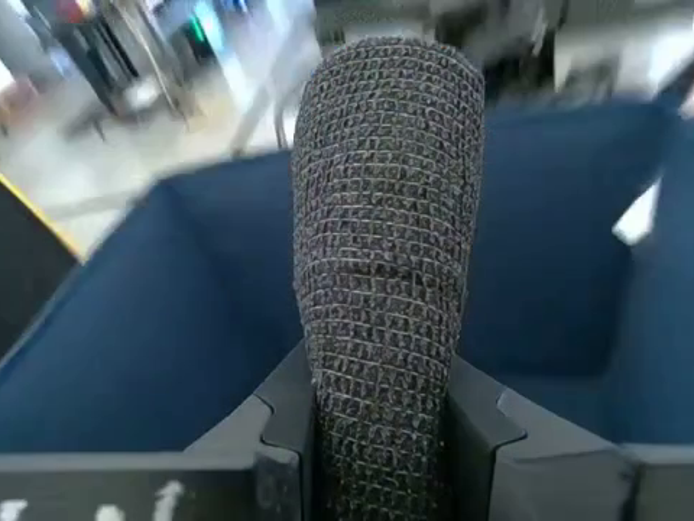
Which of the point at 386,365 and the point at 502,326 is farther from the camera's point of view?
the point at 502,326

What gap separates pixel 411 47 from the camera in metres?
0.087

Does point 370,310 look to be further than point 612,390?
No

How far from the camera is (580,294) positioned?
0.369 m

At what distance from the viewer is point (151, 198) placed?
0.381 metres

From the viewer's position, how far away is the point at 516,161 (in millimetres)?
317

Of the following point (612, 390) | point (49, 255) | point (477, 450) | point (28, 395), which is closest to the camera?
point (477, 450)

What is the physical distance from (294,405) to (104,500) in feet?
0.120

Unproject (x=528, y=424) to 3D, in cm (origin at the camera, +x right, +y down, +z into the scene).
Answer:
(2.5, 2.2, 6.5)

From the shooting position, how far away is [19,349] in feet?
0.899

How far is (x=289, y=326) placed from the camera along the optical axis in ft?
1.558

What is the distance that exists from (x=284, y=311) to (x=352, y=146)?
39.0 cm

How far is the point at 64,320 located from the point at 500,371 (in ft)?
1.200

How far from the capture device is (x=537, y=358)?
420 millimetres

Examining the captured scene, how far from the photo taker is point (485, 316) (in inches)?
16.03

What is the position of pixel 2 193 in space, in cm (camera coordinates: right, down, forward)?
(-123.3, -24.1, 158.1)

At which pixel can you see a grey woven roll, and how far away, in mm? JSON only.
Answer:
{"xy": [386, 217], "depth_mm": 79}
